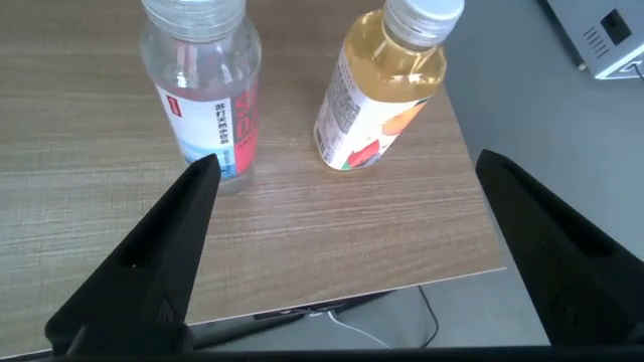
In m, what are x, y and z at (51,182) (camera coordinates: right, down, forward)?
(-0.218, 0.001, 0.264)

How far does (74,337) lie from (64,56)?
0.342 metres

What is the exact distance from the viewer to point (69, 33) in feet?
1.025

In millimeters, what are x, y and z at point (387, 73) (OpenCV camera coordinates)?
(41, -66, 201)

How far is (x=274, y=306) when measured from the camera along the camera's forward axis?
0.269 m

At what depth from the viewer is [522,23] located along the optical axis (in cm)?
169.6

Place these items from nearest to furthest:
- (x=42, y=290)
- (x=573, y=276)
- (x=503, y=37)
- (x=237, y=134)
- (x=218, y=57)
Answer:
1. (x=573, y=276)
2. (x=218, y=57)
3. (x=237, y=134)
4. (x=42, y=290)
5. (x=503, y=37)

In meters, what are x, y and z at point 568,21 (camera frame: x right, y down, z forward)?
(1.248, -0.812, 1.655)

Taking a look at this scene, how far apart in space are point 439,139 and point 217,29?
0.299 metres

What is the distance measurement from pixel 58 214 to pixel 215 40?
0.220 meters

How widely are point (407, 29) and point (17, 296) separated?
1.032 ft

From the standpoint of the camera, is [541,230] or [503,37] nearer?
[541,230]

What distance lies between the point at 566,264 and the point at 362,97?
0.522ft

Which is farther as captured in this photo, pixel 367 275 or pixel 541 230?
pixel 367 275

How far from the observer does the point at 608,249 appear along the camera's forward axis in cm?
7.6

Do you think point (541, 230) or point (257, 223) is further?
point (257, 223)

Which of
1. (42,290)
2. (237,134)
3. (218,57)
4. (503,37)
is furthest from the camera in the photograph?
(503,37)

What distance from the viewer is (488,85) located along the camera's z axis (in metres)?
1.497

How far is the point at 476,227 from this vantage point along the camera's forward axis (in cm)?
33.8

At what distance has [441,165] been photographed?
0.359 metres

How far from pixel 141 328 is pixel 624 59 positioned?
83.29 inches

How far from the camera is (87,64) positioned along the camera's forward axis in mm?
306

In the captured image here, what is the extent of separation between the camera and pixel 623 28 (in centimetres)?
147.1
